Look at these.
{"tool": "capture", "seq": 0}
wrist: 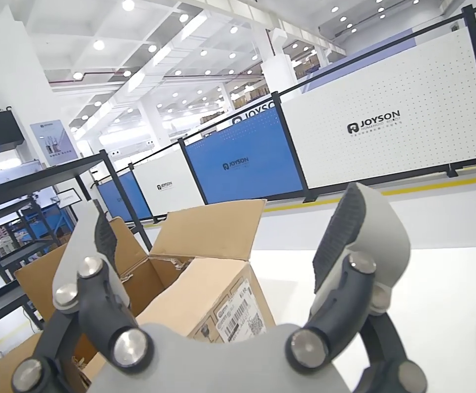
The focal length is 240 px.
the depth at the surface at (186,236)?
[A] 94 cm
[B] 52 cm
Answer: B
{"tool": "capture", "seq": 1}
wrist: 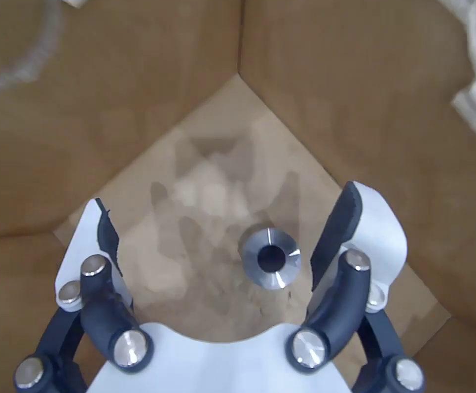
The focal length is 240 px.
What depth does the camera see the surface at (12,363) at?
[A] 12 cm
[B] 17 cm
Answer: A
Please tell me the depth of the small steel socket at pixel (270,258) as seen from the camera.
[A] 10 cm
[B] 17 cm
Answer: B
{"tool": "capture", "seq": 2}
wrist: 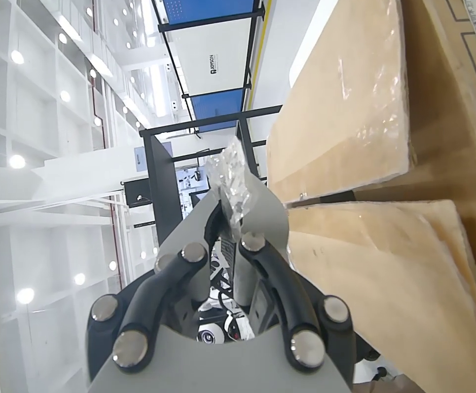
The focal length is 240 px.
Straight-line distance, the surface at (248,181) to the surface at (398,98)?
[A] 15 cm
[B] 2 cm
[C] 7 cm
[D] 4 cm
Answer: C
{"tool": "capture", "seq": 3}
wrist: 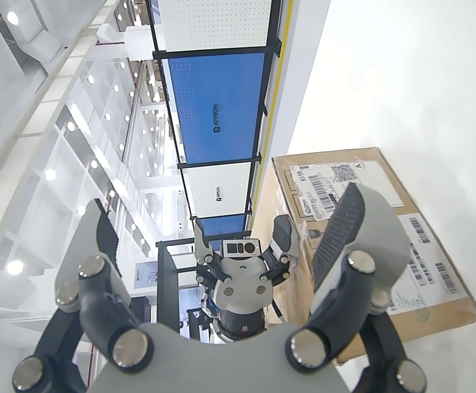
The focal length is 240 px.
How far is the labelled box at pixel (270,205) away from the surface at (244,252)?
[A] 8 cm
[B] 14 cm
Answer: A
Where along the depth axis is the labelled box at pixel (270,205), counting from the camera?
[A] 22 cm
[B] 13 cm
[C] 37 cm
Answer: C
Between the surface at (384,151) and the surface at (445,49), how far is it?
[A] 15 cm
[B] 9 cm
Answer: A
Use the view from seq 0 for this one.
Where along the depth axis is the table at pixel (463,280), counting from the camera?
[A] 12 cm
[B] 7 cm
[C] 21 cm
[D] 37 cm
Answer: D
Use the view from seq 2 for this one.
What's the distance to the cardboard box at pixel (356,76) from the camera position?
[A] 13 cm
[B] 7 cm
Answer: A
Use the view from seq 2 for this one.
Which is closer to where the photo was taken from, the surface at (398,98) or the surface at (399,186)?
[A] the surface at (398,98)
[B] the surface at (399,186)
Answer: A
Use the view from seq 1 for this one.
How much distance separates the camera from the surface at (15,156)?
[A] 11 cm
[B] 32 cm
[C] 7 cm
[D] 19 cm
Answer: A
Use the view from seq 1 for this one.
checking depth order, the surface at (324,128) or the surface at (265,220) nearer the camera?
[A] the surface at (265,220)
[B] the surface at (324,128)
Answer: B
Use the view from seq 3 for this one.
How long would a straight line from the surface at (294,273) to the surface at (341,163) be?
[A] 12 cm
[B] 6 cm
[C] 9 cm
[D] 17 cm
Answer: D
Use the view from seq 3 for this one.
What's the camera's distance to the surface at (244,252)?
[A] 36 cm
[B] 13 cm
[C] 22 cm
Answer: A
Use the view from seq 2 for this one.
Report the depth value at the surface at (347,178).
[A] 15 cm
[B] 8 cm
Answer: A
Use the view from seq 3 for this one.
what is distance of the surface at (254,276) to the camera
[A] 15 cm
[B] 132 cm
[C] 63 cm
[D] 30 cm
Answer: D
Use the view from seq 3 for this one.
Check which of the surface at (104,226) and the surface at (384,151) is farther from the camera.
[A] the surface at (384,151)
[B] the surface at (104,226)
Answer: A
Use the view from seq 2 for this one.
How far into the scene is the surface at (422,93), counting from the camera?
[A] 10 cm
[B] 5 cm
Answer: A
